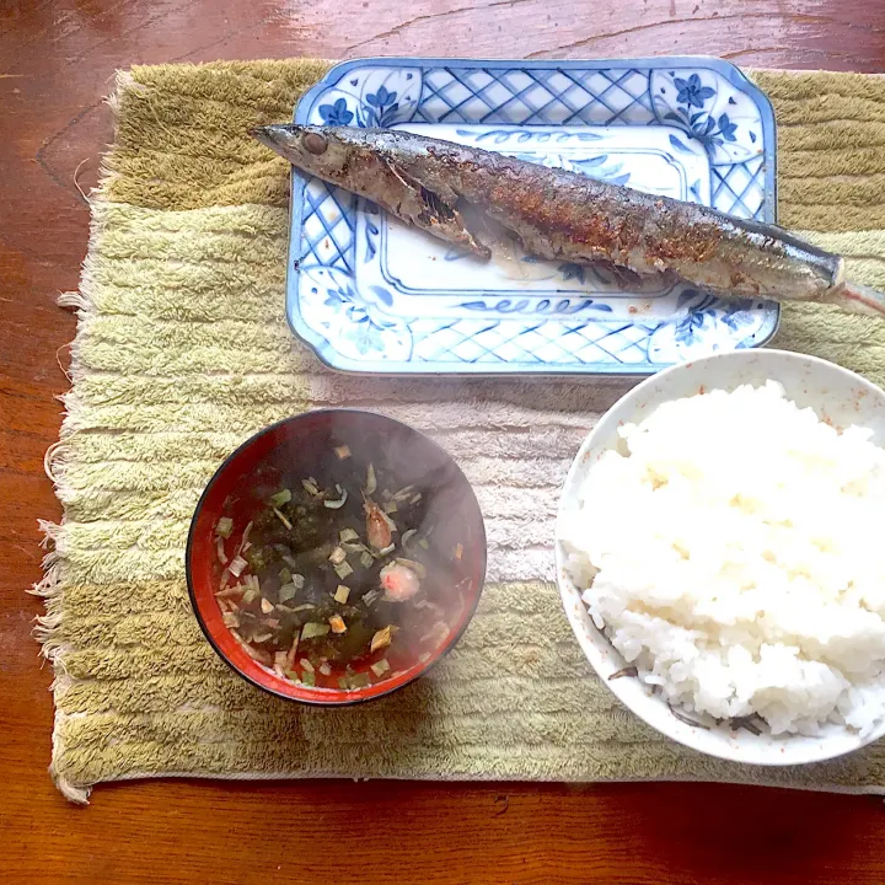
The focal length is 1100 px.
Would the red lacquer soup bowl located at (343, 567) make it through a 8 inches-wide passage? yes
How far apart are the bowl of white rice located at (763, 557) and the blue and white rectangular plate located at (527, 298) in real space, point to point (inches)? I get 6.0 inches.
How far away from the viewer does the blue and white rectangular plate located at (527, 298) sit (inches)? It's about 18.3 inches away.
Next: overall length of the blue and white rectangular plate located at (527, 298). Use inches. That's around 8.3 inches.
